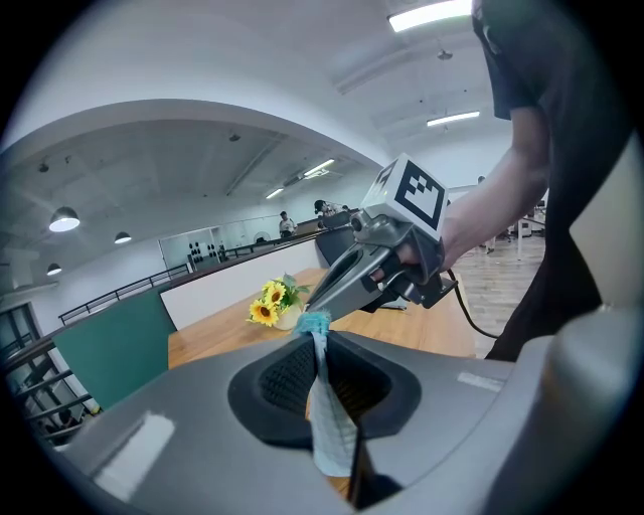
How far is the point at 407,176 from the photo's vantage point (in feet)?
0.385

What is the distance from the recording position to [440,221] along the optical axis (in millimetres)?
120

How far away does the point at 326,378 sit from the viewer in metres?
0.095

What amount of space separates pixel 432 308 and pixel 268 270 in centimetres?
88.5

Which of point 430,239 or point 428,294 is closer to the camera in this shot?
point 430,239

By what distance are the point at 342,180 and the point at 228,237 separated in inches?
177.45

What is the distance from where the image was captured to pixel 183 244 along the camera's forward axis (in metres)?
4.252

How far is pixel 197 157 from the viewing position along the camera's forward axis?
2.317 metres

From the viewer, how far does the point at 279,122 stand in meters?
1.201

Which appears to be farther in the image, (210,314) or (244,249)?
(244,249)

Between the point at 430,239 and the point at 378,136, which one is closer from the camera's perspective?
the point at 430,239

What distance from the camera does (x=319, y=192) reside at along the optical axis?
520.4 cm

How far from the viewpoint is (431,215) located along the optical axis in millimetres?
118

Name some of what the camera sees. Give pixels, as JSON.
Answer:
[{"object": "upright zipper pouch", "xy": [331, 427]}]

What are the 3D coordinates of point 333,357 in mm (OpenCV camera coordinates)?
(7, 67, 90)

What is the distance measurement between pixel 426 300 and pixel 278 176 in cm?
557.9

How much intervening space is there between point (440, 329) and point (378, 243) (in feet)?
1.295

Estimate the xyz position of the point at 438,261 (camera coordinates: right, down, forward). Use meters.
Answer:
(0.108, 0.004, 0.123)
